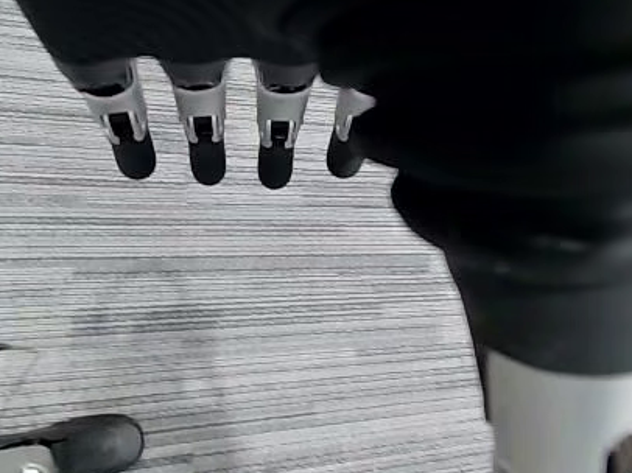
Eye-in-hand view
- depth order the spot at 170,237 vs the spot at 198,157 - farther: the spot at 170,237
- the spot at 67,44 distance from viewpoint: 8.4 centimetres
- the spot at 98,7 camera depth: 7.2 centimetres
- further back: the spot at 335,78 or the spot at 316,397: the spot at 316,397
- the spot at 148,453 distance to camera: 55.2 centimetres
